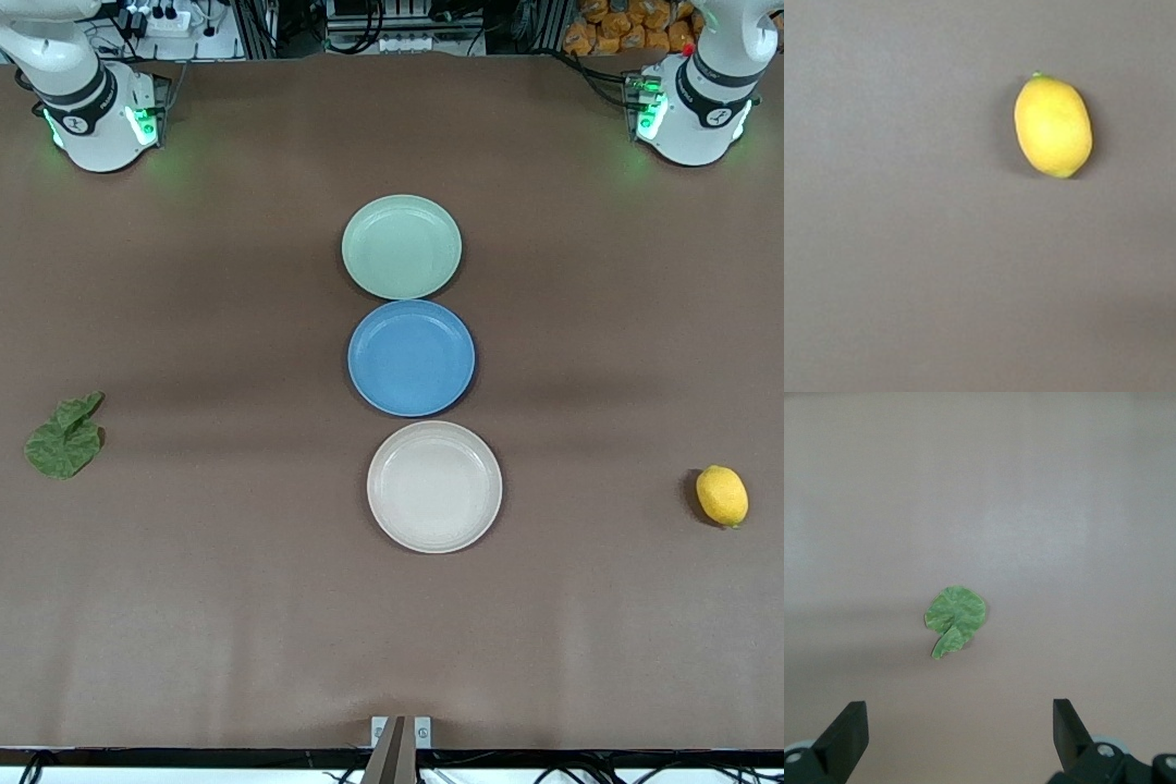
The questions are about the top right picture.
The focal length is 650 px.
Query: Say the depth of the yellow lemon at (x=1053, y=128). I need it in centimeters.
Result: The camera is 53.7 cm from the yellow lemon at (x=1053, y=128).
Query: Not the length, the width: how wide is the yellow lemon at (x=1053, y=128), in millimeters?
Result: About 74 mm.
